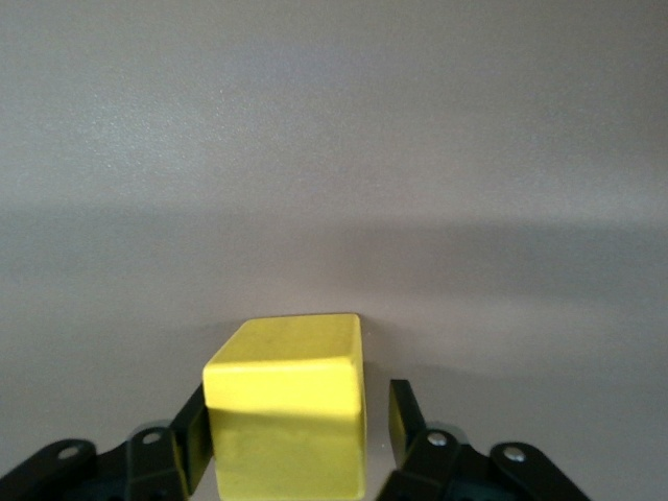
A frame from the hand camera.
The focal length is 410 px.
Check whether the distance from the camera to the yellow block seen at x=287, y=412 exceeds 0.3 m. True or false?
False.
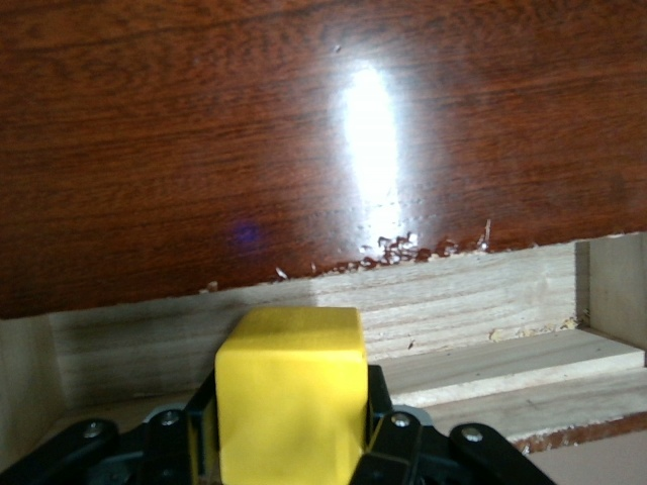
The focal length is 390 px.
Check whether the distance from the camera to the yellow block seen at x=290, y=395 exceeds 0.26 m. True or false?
False.
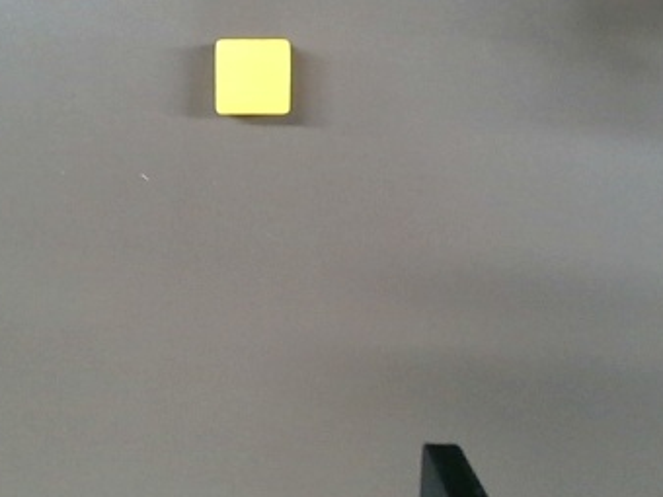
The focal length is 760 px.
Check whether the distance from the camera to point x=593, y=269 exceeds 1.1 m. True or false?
False.
